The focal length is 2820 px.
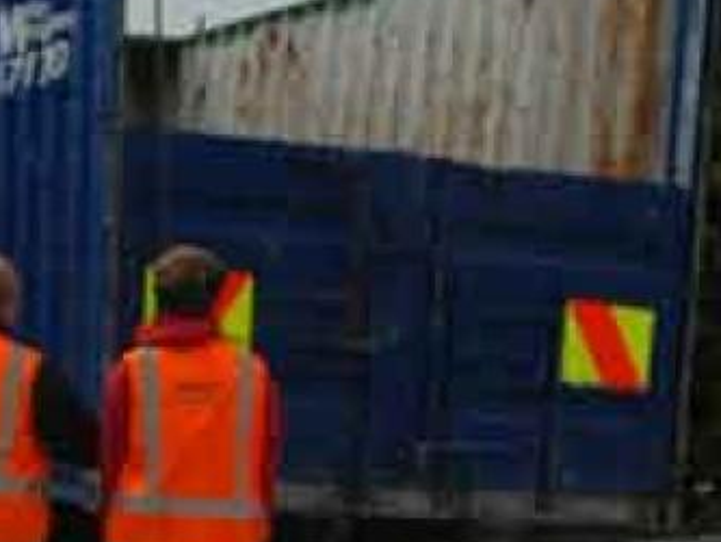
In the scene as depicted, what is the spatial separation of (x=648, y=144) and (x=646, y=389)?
87 centimetres

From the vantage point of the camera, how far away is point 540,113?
9.86m

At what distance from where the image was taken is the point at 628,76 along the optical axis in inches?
380

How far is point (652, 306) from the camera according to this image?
9.25 metres

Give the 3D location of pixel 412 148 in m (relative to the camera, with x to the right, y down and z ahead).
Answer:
(0.19, -0.45, 10.50)

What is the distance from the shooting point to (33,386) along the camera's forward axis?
6.85m

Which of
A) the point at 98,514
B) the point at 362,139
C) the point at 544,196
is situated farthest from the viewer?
the point at 362,139

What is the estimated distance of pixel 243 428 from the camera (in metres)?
6.74

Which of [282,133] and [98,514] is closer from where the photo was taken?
[98,514]

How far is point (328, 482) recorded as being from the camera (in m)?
8.65

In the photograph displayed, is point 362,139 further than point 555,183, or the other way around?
point 362,139

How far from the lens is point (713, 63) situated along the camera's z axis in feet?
31.1

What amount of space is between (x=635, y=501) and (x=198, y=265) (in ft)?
9.72

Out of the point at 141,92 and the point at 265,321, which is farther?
the point at 141,92

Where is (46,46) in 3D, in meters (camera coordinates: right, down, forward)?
(-1.00, -0.71, 8.97)

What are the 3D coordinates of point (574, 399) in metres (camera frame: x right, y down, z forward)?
(0.70, 0.42, 9.15)

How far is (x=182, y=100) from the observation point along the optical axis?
40.8 ft

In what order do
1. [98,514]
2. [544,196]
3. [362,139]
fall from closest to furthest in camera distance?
1. [98,514]
2. [544,196]
3. [362,139]

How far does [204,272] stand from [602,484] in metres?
2.82

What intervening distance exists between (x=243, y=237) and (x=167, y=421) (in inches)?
68.2

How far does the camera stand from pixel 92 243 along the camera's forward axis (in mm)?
8279

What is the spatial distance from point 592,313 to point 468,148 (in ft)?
4.01

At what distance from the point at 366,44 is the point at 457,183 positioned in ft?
7.57
